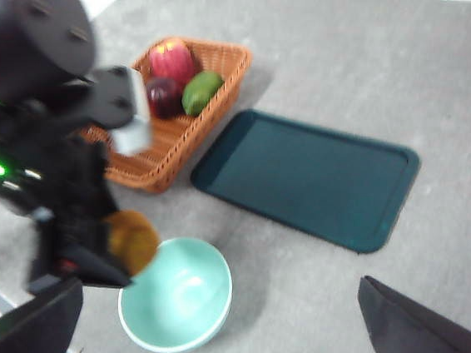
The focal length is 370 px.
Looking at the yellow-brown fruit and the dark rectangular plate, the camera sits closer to the yellow-brown fruit.
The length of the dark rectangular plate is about 268 mm.
